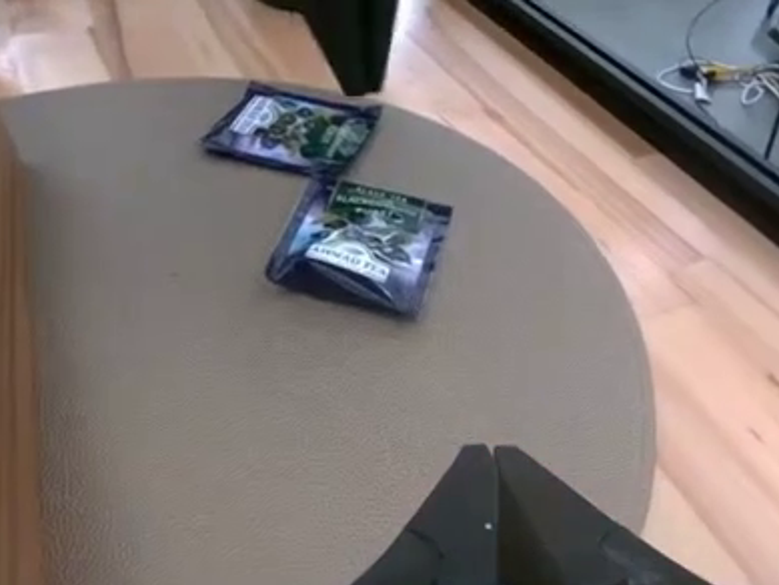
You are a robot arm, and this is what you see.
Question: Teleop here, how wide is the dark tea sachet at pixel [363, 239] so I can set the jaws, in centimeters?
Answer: 6.4 centimeters

